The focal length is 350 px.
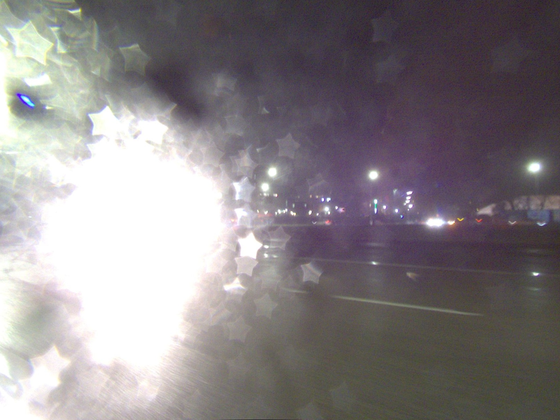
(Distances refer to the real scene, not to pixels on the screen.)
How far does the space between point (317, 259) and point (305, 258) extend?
502mm

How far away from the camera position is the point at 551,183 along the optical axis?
74.4 m

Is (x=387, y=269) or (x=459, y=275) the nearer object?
(x=459, y=275)

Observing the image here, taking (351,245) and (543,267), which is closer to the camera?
(543,267)

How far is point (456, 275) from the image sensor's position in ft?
27.2

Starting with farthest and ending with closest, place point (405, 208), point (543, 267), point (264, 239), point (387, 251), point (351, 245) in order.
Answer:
1. point (405, 208)
2. point (264, 239)
3. point (351, 245)
4. point (387, 251)
5. point (543, 267)

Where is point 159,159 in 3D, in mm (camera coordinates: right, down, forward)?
(-8862, -3629, 25096)

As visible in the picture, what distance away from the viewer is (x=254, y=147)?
26893mm

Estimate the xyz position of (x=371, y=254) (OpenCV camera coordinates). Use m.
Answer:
(3.19, 1.52, 12.41)

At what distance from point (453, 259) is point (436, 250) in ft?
7.79

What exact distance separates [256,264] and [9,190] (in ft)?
109

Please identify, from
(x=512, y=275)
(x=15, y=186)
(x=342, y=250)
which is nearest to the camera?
(x=512, y=275)

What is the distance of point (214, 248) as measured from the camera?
16.3m

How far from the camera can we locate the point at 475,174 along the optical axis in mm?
29231

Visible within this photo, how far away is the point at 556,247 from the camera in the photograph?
43.6 ft

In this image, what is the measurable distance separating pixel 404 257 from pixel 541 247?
5735 millimetres

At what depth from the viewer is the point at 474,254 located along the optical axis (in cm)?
1235

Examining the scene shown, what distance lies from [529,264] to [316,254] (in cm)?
628

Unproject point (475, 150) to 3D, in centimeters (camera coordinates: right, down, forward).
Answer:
(1586, -471, 2923)

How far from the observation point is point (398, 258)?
38.3ft

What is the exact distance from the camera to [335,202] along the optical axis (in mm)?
79339

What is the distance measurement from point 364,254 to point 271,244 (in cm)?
648
